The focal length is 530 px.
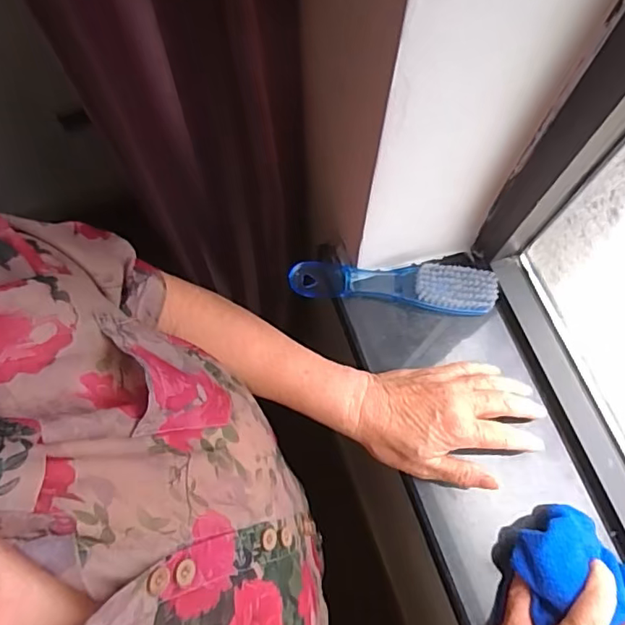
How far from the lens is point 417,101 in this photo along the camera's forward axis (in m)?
0.291

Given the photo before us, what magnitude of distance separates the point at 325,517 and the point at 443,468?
37.36 inches

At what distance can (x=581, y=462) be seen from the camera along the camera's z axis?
0.460 meters

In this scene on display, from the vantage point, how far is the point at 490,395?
43.5cm

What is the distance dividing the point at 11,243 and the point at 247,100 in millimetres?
321

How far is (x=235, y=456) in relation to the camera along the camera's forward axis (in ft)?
1.101

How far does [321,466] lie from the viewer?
52.41 inches

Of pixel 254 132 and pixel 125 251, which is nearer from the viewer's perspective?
pixel 125 251

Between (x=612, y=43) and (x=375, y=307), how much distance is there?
0.279 m

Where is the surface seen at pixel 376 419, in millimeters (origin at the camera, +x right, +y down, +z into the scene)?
(51, 86, 423)

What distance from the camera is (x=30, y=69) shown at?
1136 millimetres

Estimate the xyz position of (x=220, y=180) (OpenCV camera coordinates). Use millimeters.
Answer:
(-113, -162, 648)

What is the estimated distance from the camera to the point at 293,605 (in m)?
0.322

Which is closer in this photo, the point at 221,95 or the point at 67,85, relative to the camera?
the point at 221,95

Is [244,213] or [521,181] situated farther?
[244,213]

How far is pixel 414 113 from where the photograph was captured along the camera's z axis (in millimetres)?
302

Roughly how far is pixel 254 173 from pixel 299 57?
177 mm

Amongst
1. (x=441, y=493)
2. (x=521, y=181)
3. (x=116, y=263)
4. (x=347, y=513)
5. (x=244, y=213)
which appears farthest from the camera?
(x=347, y=513)

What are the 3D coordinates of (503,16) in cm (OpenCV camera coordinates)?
(9.1, -14.0, 25.0)

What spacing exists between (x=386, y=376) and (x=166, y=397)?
223mm

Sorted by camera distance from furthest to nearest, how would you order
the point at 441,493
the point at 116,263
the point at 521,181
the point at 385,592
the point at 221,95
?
the point at 385,592
the point at 441,493
the point at 221,95
the point at 521,181
the point at 116,263

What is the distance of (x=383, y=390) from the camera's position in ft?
1.443

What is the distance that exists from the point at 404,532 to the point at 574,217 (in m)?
0.878
